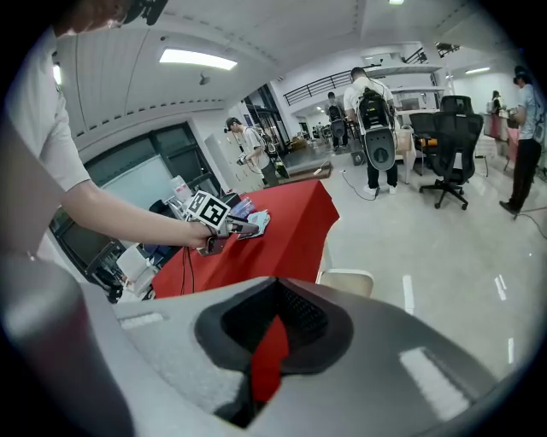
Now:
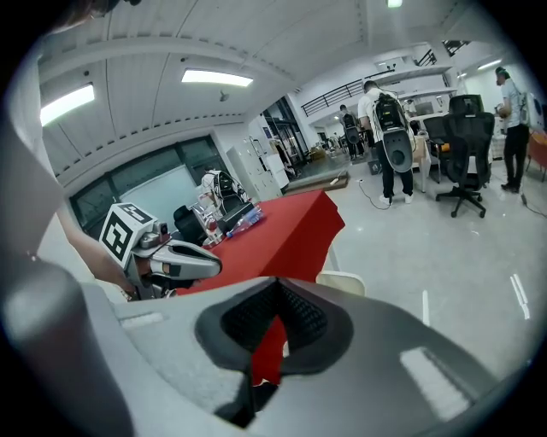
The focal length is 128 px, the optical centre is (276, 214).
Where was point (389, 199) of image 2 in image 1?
[374, 190]
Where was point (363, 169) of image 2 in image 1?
[346, 159]
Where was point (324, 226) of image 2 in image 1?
[318, 219]
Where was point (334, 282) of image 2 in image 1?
[339, 279]
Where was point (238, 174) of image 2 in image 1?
[217, 164]
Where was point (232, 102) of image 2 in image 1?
[212, 87]
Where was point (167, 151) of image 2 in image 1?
[141, 141]
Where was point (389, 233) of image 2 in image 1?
[375, 223]
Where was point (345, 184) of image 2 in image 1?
[328, 174]
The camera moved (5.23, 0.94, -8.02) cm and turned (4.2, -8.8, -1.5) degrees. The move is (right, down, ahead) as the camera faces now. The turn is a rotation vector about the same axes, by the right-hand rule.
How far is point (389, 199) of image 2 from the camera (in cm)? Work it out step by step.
In image 1: (374, 190)
Lens distortion: too large to triangulate
Depth ≈ 134.7 cm
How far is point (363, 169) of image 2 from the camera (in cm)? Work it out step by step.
In image 1: (346, 159)
Lens distortion: too large to triangulate
Depth ≈ 260.9 cm
